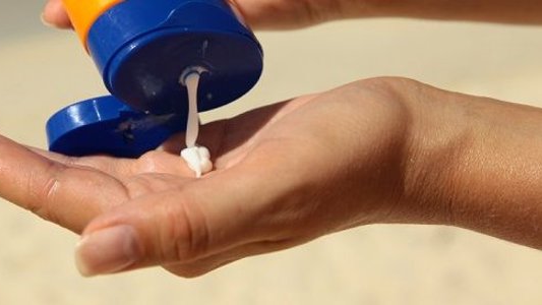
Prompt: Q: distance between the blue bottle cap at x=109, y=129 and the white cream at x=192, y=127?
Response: 32 mm.

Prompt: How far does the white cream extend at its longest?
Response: 36 mm.

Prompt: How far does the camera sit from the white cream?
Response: 529 mm.

